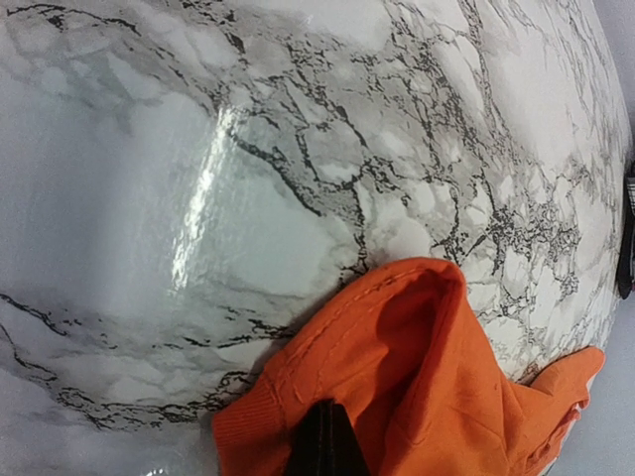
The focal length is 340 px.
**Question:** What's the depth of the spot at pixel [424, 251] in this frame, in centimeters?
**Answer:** ~10.8 centimeters

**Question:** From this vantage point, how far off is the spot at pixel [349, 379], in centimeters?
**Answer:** ~9.3 centimeters

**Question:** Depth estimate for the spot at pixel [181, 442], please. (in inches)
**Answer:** ~2.9 inches

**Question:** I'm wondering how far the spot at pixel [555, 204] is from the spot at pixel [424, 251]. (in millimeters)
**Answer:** ~132 millimeters

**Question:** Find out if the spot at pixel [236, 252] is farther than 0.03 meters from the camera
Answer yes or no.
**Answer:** yes

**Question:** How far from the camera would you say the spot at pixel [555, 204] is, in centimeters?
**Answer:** ~17.4 centimeters

